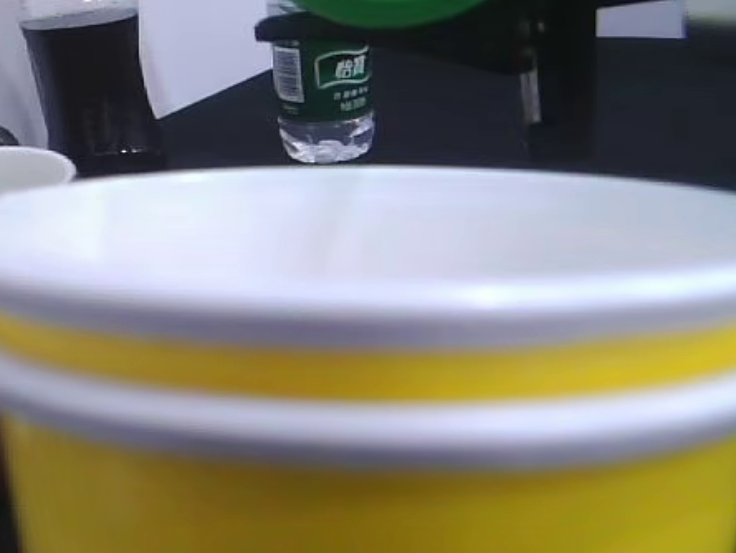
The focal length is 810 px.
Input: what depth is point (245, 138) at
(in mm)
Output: 425
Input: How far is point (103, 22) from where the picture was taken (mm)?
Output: 346
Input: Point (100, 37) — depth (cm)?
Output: 34.8
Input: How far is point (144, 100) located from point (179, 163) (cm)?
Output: 3.4
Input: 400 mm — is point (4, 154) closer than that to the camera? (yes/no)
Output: yes
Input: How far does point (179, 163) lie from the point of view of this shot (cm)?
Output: 39.6
